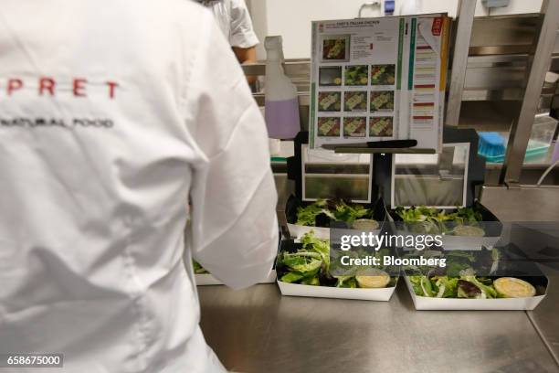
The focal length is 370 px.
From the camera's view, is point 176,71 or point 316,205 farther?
point 316,205

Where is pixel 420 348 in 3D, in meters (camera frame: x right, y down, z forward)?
(0.30, 0.35, 0.80)

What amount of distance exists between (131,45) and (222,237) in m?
0.31

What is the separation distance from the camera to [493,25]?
104 centimetres

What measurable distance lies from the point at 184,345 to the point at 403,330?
494 millimetres

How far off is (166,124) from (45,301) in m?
0.29

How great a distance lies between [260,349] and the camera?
2.71ft

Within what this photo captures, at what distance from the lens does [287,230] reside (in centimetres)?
112

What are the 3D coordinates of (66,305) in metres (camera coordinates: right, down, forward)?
(-0.29, 0.16, 0.51)

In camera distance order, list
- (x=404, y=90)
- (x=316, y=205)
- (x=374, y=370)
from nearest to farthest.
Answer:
(x=374, y=370), (x=404, y=90), (x=316, y=205)

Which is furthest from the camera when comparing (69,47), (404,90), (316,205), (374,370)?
(316,205)

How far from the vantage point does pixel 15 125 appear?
434mm

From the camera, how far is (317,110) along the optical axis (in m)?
1.04

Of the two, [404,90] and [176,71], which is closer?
[176,71]

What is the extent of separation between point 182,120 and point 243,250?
27 centimetres

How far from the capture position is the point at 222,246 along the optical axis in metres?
0.63

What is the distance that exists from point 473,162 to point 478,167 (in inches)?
0.8

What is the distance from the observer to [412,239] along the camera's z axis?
0.99m

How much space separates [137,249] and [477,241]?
84cm

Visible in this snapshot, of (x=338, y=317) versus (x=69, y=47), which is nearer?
(x=69, y=47)

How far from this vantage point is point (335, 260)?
956 millimetres

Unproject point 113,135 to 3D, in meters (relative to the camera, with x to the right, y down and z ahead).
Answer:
(-0.20, -0.06, 0.45)

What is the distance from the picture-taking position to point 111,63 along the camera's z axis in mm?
440
